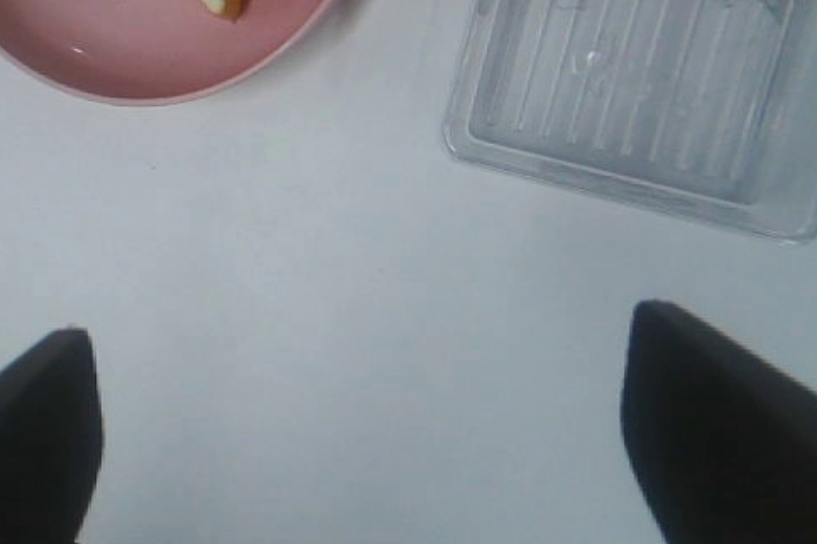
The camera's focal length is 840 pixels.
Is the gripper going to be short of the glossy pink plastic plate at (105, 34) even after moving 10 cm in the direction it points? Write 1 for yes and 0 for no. 1
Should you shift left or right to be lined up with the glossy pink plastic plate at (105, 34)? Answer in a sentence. Relative to the gripper, the glossy pink plastic plate at (105, 34) is on the left.
